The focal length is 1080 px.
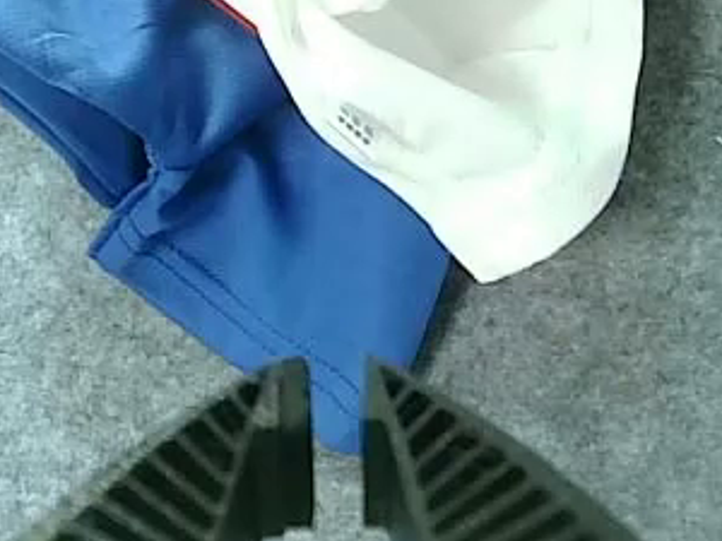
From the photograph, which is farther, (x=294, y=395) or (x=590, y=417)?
(x=590, y=417)

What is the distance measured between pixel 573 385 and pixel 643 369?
0.059 feet

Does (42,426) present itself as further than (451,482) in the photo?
Yes

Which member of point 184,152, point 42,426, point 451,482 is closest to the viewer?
point 451,482

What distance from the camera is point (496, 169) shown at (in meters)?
0.228

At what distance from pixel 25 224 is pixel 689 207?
194 millimetres

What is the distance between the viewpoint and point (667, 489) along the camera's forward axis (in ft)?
0.894

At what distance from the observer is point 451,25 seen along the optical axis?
0.801 feet

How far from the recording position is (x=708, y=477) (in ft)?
0.884

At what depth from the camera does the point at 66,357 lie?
0.325m

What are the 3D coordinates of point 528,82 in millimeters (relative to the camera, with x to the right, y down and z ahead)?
(37, -42, 239)

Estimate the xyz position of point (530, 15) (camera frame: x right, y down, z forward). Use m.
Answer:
(0.041, -0.061, 0.258)

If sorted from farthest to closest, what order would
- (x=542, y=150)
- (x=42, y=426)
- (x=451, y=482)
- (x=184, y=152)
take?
1. (x=42, y=426)
2. (x=184, y=152)
3. (x=542, y=150)
4. (x=451, y=482)

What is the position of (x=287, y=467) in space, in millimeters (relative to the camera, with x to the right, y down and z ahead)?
(-8, 22, 122)

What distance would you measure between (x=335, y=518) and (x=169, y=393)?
60 millimetres

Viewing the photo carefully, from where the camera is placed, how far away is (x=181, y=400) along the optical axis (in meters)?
0.313

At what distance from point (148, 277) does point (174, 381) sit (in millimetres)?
31

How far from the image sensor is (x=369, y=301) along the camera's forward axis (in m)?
0.281

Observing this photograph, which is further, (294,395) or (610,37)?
(610,37)

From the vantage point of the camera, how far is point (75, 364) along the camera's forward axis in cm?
32.3

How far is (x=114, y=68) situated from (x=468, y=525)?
0.610 ft

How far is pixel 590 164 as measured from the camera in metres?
0.234

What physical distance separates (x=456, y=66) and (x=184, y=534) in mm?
155
